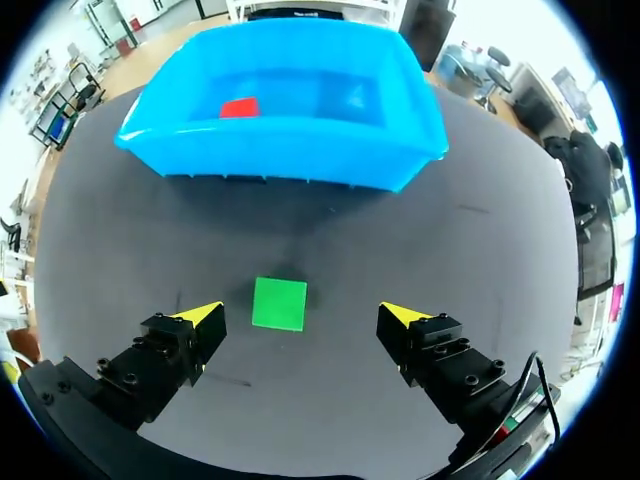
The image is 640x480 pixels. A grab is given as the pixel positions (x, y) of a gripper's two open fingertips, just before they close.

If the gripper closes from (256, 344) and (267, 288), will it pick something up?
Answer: No

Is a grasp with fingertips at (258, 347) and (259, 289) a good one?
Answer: No

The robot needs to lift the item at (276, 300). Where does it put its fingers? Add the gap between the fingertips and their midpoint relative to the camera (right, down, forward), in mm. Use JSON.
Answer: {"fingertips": [[246, 297], [321, 303]], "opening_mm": 52, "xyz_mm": [-18, 45, 137]}

